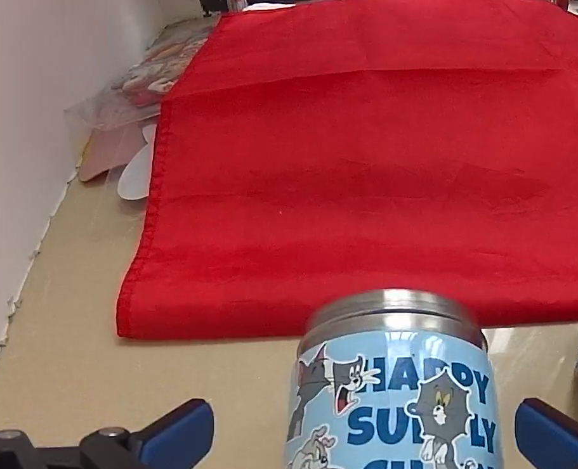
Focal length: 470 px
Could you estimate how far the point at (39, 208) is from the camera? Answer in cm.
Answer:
Estimated at 36.5 cm.
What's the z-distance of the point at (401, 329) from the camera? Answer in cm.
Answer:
I'd estimate 15.6 cm.
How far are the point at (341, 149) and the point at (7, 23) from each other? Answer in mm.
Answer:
Around 296 mm.
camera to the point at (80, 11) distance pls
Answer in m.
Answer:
Looks like 0.420 m.
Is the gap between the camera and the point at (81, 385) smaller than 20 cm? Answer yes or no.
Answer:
No.
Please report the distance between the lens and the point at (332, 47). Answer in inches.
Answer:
About 14.7 in.
